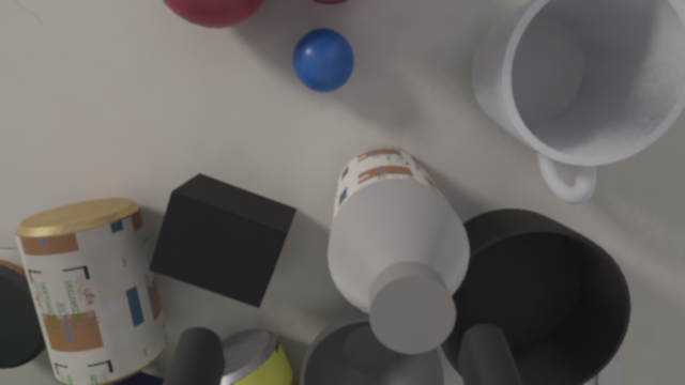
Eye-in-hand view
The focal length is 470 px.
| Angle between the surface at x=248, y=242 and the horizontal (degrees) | 0° |
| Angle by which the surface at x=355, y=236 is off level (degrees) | 62° |
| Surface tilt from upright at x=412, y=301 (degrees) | 90° |
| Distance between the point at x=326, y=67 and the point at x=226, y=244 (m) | 0.125 meters |
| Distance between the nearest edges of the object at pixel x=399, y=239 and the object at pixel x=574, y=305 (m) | 0.024 meters |
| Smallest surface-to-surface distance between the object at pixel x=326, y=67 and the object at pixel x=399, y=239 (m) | 0.045 meters |
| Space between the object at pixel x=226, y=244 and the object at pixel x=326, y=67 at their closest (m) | 0.085 meters |
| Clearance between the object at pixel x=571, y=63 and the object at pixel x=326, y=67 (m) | 0.076 meters |
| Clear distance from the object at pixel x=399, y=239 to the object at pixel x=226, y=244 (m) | 0.031 meters |
